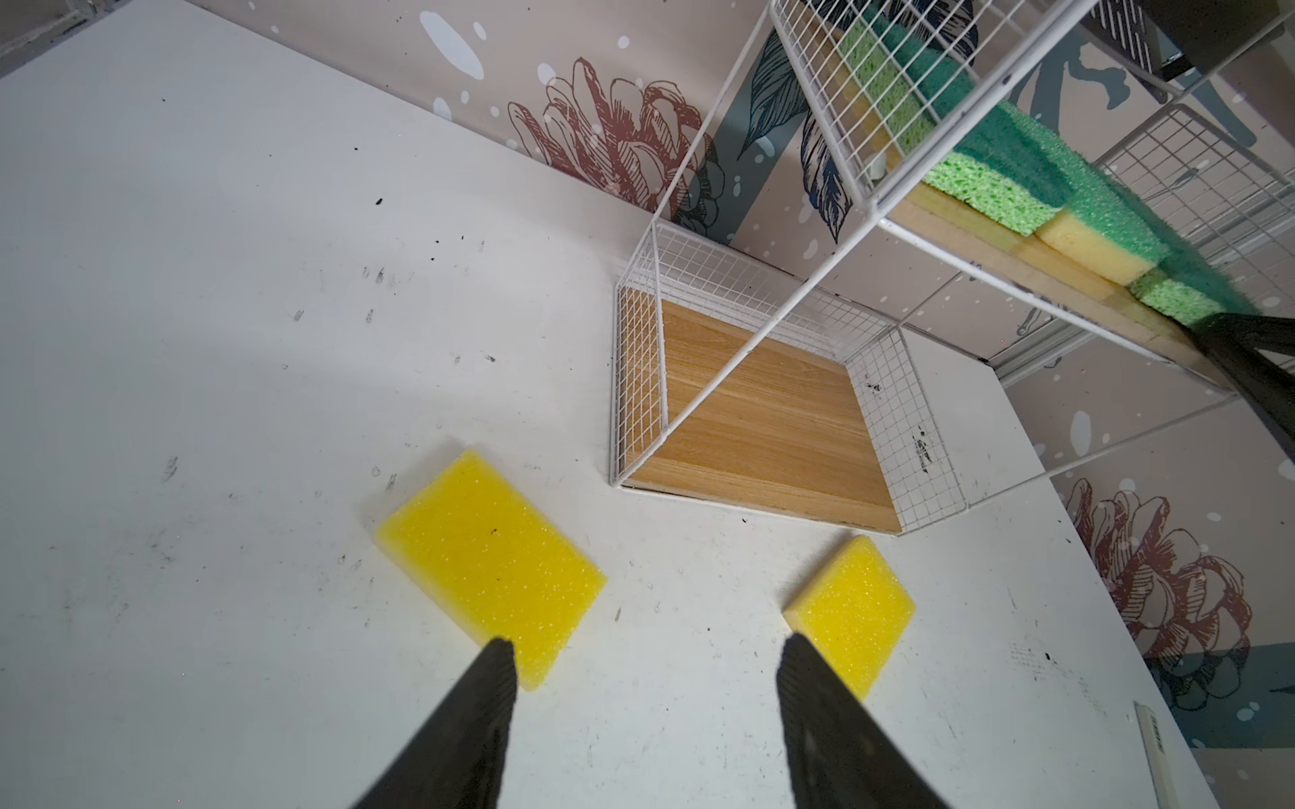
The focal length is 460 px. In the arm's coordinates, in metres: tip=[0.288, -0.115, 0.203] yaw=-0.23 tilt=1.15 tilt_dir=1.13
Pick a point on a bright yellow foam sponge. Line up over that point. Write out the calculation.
Bright yellow foam sponge: pixel (474, 543)
Going straight down, the gripper lands at: (473, 717)
Gap right in the image: about -0.020 m
Gap up in the image: about 0.075 m
Image right, in the arm's axes = (cos(yaw), sin(yaw)) = (cos(-0.23), sin(-0.23)) = (0.974, -0.228)
Image up, in the arm's axes = (-sin(yaw), cos(yaw)) = (0.228, 0.974)
Move = gap right * image right + gap up * image up = -0.020 * (0.974, -0.228) + 0.075 * (0.228, 0.974) = (-0.002, 0.078) m
New position = tip + move = (0.288, -0.115) + (-0.002, 0.078) = (0.286, -0.037) m
Length of the move = sqrt((-0.002)^2 + 0.078^2) = 0.078 m
Lined up before the move (within 0.02 m)? 0.078 >= 0.02, so no
